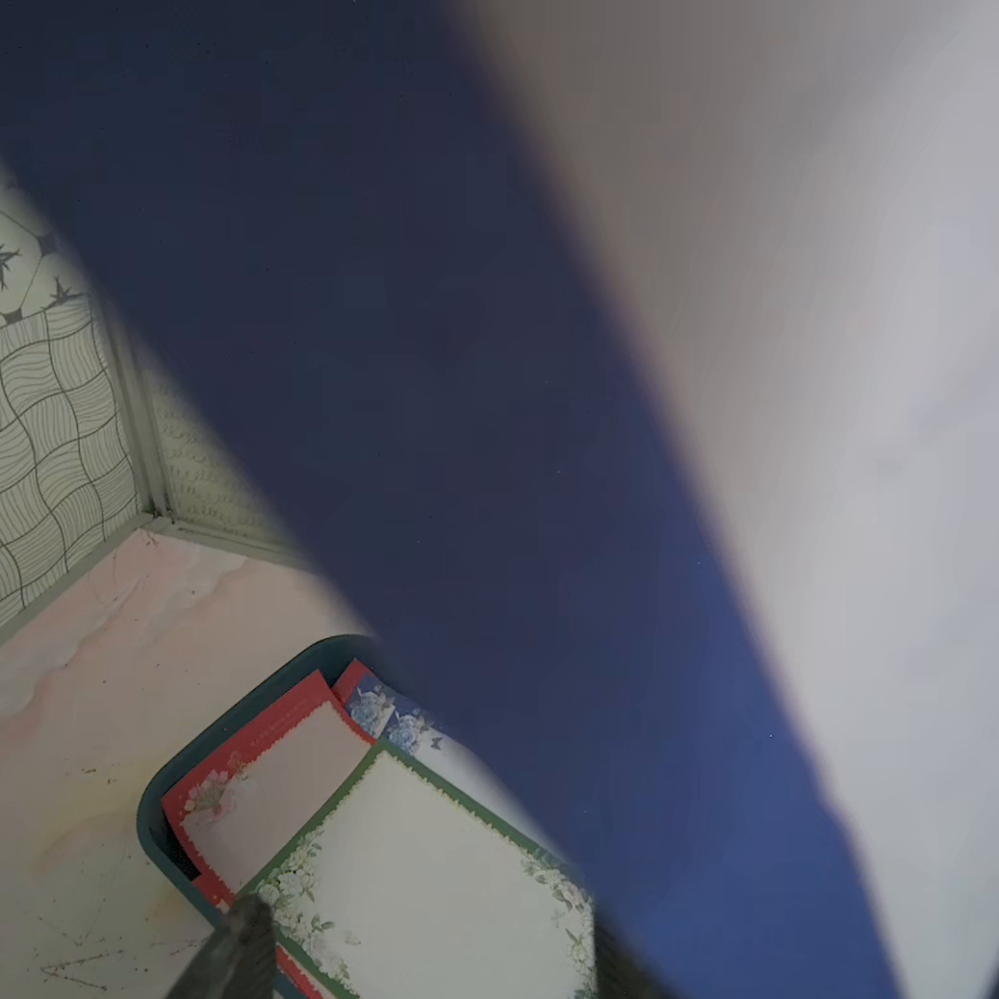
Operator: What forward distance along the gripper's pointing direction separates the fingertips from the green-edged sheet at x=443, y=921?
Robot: 24.6 centimetres
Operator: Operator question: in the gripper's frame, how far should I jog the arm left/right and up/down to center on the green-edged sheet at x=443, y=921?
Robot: right: 0.7 centimetres, then down: 34.0 centimetres
